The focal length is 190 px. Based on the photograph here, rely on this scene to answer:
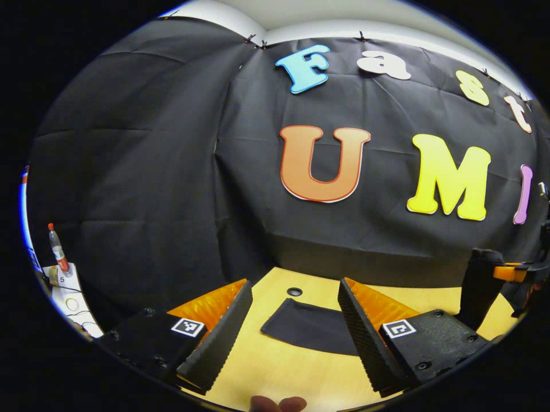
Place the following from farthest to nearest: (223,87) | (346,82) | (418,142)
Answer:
(223,87), (346,82), (418,142)

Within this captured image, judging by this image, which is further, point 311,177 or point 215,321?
point 311,177

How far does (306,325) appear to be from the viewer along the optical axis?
0.38 meters

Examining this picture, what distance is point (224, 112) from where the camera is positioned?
2.207 ft

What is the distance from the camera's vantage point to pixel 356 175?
52.9 centimetres

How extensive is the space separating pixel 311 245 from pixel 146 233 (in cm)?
62.9

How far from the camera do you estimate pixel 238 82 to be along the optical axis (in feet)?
2.14

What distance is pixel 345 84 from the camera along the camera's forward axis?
0.53m

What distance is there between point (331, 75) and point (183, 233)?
93.3cm

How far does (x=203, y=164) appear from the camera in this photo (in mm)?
669

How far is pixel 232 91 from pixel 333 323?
3.399 ft

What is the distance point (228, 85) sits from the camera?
0.66m

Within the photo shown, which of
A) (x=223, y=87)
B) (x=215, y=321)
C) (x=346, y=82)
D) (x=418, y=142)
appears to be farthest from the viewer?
(x=223, y=87)

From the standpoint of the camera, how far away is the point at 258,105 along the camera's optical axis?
65.1cm

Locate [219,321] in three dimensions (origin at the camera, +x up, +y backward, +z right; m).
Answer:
(-0.076, -0.084, -0.036)

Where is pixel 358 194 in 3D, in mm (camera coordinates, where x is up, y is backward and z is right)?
(41, -531, 260)

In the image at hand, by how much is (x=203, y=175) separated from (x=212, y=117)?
11.20 inches

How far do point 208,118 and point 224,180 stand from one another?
12.05 inches

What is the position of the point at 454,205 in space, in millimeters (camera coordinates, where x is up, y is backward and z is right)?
(5, -379, 570)

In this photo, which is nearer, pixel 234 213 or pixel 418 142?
pixel 418 142

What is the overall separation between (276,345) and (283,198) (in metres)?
0.52

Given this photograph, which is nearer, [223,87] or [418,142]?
[418,142]

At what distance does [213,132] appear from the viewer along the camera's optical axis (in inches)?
26.52
